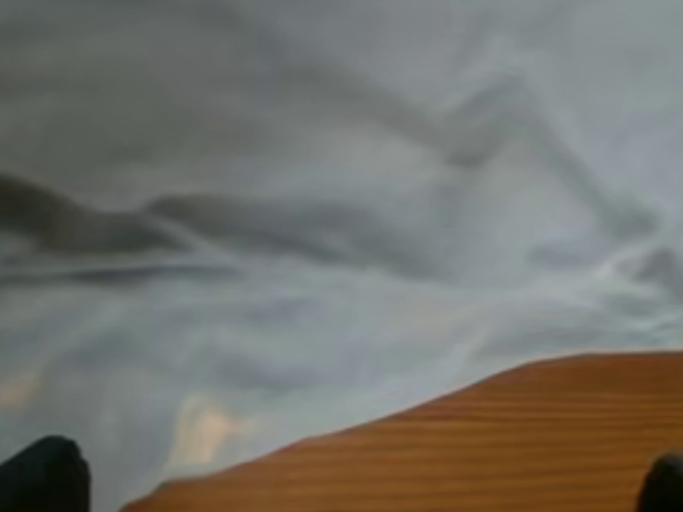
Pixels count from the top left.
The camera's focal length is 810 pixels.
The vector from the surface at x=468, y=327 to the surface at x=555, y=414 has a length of 6.3 centimeters.
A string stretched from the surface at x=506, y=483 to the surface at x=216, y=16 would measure 21.3 centimeters.
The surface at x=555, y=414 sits 28.8 centimeters from the camera.
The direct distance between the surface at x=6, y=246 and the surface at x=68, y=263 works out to 1.5 centimeters.
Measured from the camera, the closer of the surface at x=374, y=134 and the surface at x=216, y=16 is the surface at x=216, y=16.
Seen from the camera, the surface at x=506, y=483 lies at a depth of 30.8 centimeters.
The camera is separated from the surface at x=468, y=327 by 25.1 centimeters.
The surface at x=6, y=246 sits 19.7 centimeters from the camera.
